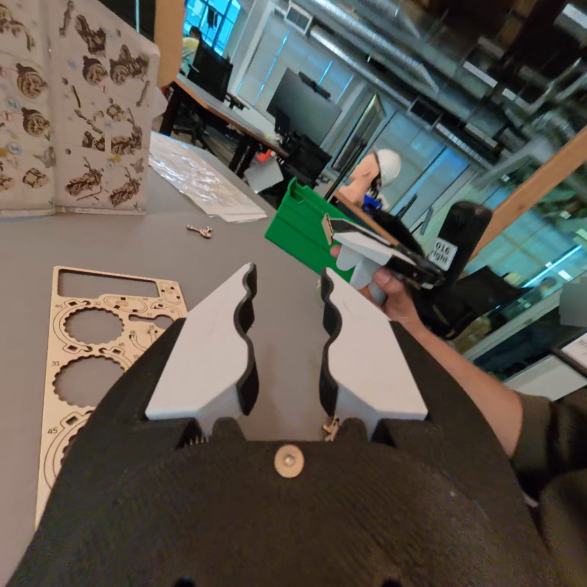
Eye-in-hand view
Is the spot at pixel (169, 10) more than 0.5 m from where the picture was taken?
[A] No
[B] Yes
[A]
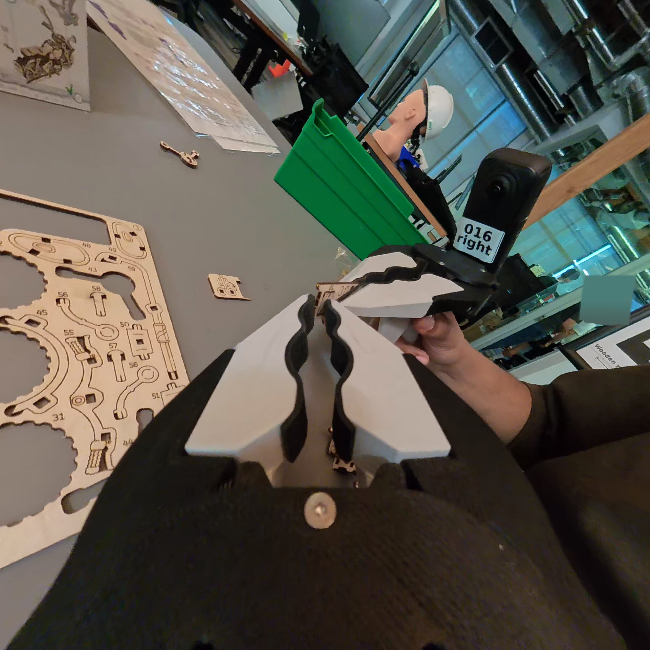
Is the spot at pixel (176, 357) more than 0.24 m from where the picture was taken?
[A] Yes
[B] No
[B]
